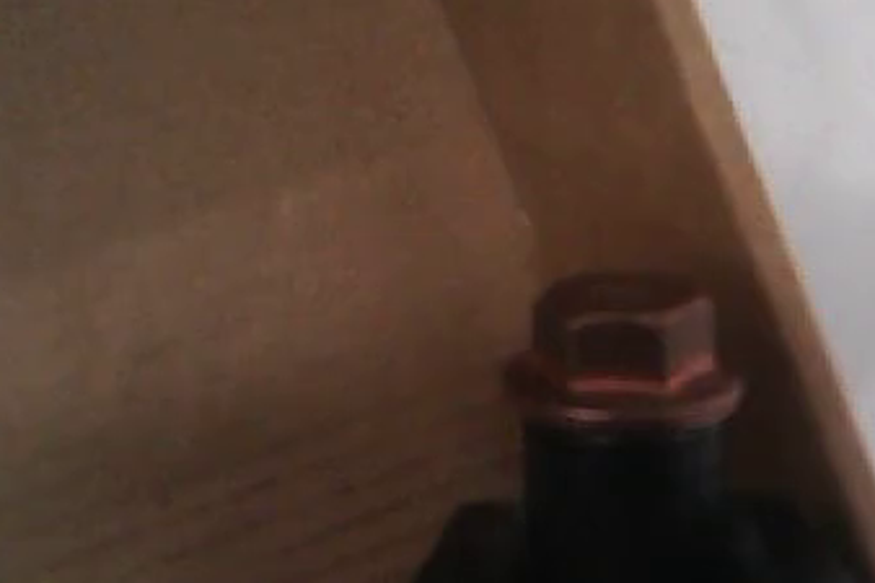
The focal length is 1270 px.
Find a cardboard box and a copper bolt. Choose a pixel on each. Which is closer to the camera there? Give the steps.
Cardboard box: pixel (179, 211), depth ≈ 16.4 cm
Copper bolt: pixel (622, 353), depth ≈ 10.3 cm
Compare the depths: 10.3 < 16.4
Closer: copper bolt
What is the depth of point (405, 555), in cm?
16.5
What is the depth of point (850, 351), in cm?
20.1
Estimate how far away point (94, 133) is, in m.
0.162
